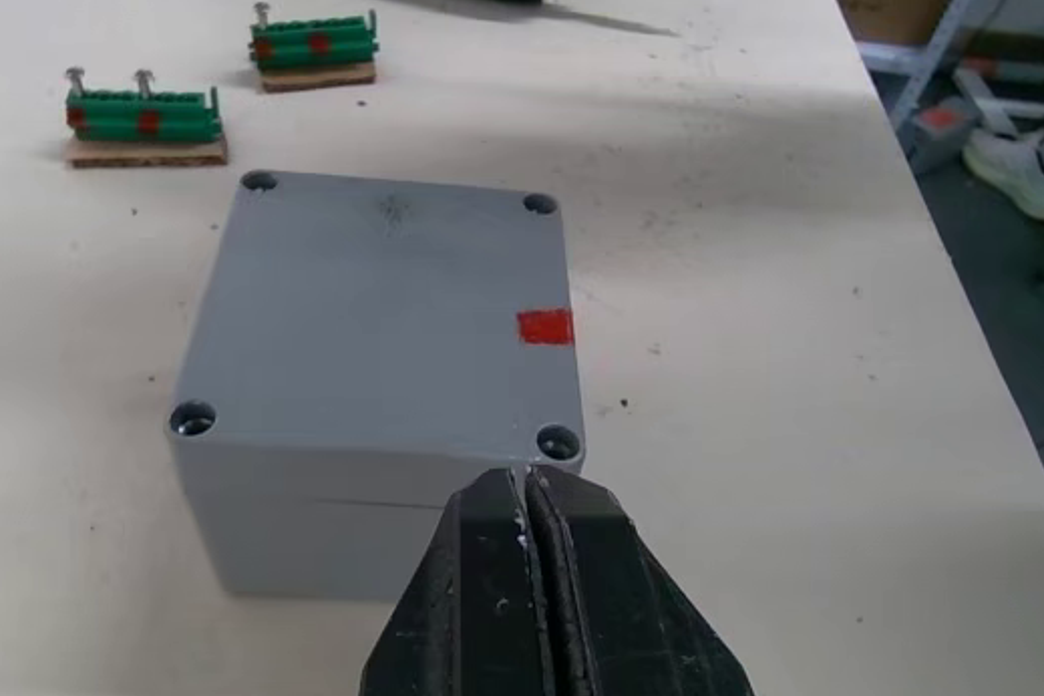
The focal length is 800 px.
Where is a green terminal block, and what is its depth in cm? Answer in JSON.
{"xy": [103, 117], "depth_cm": 25.3}
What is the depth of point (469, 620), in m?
0.067
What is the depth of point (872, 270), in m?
0.265
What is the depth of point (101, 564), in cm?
17.3
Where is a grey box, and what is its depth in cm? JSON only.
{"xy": [379, 359], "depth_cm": 14.0}
